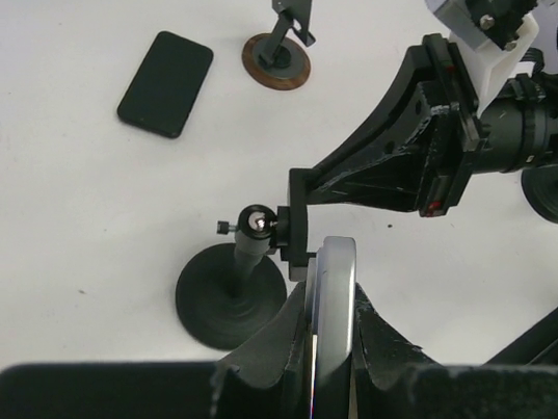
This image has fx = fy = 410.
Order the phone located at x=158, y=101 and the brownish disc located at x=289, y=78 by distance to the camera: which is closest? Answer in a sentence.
Comparing the phone located at x=158, y=101 with the brownish disc located at x=289, y=78, the nearer to the camera is the phone.

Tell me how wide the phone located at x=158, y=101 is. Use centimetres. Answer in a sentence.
The width across the phone located at x=158, y=101 works out to 7.1 cm.

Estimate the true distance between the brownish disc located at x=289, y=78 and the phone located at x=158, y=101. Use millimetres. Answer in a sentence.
The direct distance between the brownish disc located at x=289, y=78 and the phone located at x=158, y=101 works out to 170 mm.

